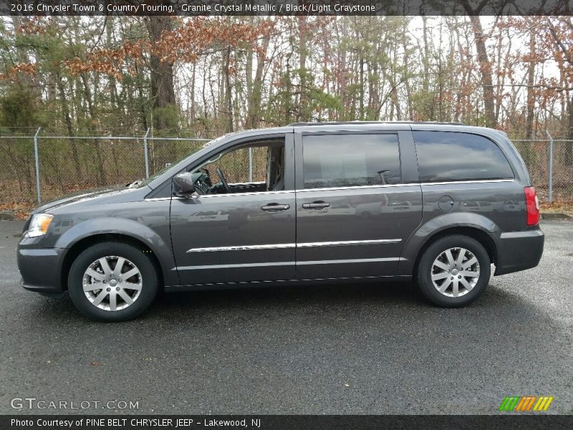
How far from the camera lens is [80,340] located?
146 inches

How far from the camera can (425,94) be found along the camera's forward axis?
1841 centimetres

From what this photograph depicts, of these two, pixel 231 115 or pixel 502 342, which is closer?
pixel 502 342

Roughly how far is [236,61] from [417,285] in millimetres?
13399

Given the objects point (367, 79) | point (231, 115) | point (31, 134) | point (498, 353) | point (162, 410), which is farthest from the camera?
point (367, 79)

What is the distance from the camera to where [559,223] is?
32.7ft

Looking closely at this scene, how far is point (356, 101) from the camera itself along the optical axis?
1678 cm

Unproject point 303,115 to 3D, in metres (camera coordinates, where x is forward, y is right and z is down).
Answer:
(14.88, 0.57, -3.37)

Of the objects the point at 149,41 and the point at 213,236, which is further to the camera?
the point at 149,41

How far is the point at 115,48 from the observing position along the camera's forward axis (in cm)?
1307

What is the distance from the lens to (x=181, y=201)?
13.5 feet

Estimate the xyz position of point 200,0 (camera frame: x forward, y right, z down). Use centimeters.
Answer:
(1280, -250, -626)

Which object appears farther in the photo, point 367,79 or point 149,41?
point 367,79

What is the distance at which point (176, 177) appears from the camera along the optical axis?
4.05m

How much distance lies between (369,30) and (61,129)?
1315 centimetres

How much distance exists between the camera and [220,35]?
12.7m

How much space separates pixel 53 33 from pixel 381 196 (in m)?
12.6

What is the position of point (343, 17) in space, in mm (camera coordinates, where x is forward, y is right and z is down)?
(19188, 2492, -8635)

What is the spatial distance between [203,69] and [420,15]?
33.8 ft

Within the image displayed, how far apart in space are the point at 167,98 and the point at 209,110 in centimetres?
324

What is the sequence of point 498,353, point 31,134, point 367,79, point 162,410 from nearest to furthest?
point 162,410 → point 498,353 → point 31,134 → point 367,79

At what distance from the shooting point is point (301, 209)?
4.20 metres

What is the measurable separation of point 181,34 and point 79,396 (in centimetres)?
1163
